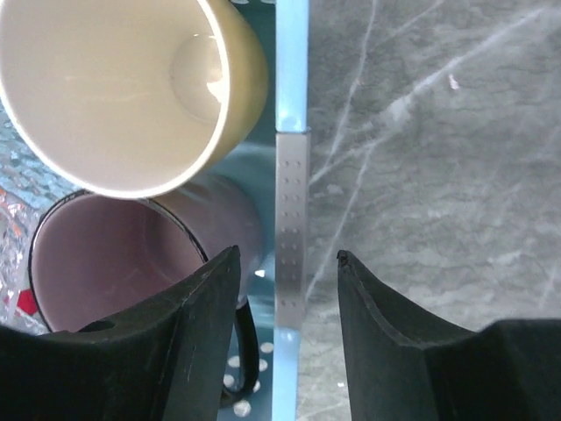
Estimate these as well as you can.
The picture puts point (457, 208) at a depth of 20.8 cm.
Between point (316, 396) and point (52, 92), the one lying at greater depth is point (316, 396).
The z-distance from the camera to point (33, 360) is 4.3 cm.
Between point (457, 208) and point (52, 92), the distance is 19.7 cm.
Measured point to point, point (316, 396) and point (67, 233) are 19.2 cm apart.
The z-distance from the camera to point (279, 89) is 12.6 cm.
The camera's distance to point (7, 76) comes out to 12.7 cm.
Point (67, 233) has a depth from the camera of 17.6 cm.
